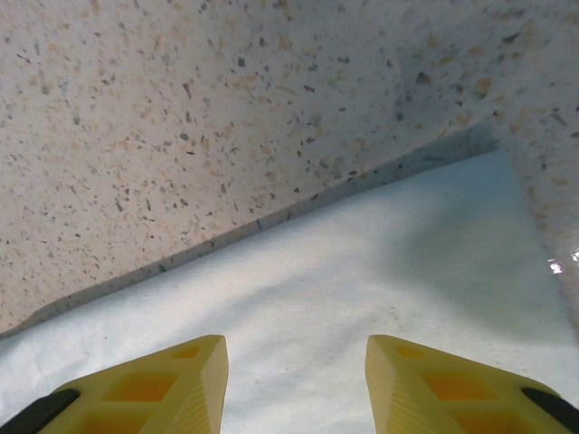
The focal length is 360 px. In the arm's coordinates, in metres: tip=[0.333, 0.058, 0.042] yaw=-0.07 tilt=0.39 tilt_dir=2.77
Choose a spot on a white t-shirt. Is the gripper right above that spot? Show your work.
White t-shirt: pixel (362, 289)
Where the gripper would land: (330, 291)
Gap right in the image: about 0.011 m
Gap up in the image: about 0.003 m
Image right, in the arm's axes = (cos(yaw), sin(yaw)) = (cos(-0.07), sin(-0.07)) = (0.998, -0.070)
Image up, in the arm's axes = (-sin(yaw), cos(yaw)) = (0.070, 0.998)
Move = gap right * image right + gap up * image up = 0.011 * (0.998, -0.070) + 0.003 * (0.070, 0.998) = (0.011, 0.002) m
Goal = tip + move = (0.333, 0.058) + (0.011, 0.002) = (0.344, 0.060) m
Length of the move = sqrt(0.011^2 + 0.002^2) = 0.011 m
Lined up (within 0.02 m)? 0.011 < 0.02, so yes
